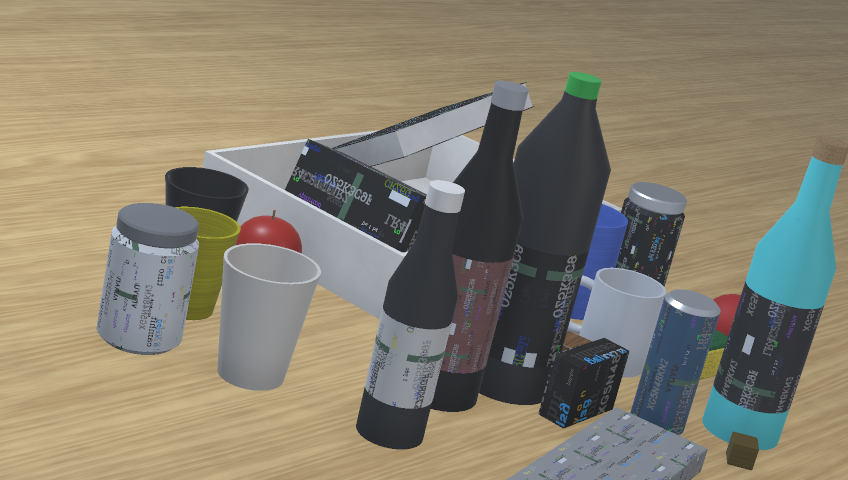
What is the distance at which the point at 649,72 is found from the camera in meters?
2.933

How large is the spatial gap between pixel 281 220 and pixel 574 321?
34.1 cm

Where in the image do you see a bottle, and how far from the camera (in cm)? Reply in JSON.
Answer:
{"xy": [413, 329], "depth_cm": 130.4}

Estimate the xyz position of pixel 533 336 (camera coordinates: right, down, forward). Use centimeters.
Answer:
(10.1, 8.9, 145.2)

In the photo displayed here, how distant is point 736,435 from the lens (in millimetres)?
1462

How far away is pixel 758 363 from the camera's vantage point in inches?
57.82

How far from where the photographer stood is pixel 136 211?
1.395 meters

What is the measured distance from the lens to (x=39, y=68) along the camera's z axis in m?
2.134

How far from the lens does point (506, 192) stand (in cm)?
137.3

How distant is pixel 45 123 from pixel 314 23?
868mm

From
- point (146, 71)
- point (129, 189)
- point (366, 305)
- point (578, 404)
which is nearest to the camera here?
point (578, 404)

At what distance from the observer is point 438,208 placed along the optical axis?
4.209 feet

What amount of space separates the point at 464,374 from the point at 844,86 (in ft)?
6.604

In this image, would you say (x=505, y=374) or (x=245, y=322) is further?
(x=505, y=374)

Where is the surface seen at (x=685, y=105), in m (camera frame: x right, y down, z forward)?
(0.458, -0.236, 2.750)

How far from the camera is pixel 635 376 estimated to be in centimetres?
159.9

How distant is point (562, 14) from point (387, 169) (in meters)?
1.385

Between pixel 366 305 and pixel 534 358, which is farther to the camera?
pixel 366 305
